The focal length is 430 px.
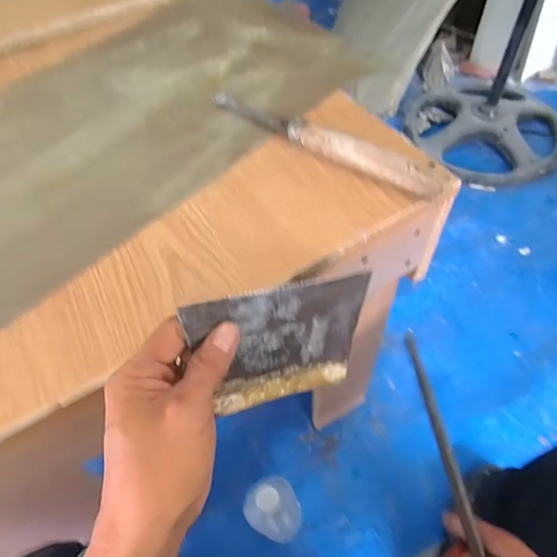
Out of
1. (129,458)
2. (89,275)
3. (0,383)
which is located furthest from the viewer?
(89,275)

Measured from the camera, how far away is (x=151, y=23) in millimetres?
632

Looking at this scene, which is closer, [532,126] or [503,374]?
[503,374]

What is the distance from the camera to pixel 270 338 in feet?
1.062

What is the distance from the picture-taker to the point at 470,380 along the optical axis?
0.915 meters

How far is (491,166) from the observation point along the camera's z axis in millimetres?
1310

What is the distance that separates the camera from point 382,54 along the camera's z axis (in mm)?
1347

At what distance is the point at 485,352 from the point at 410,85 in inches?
38.74

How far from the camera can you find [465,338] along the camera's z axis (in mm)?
987

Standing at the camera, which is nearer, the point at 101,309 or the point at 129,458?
the point at 129,458

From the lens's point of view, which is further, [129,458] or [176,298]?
[176,298]

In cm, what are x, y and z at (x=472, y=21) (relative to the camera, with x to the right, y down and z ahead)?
(68.3, -90.3, 151.6)

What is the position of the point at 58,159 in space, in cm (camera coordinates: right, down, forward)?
(-22.9, -12.4, 45.1)

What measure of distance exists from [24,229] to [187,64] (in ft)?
0.955

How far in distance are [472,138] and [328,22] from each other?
2.988ft

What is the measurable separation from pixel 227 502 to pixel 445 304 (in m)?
0.665

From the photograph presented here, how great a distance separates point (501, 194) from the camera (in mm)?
1221

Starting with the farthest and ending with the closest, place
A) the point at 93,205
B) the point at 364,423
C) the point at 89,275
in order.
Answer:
the point at 364,423, the point at 93,205, the point at 89,275

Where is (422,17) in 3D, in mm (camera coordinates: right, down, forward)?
(419, -761, 1257)

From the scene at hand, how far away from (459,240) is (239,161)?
0.867 meters

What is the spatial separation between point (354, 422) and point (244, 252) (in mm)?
635

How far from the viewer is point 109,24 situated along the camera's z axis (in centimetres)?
64.1

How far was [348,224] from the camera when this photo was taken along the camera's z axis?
38.2cm
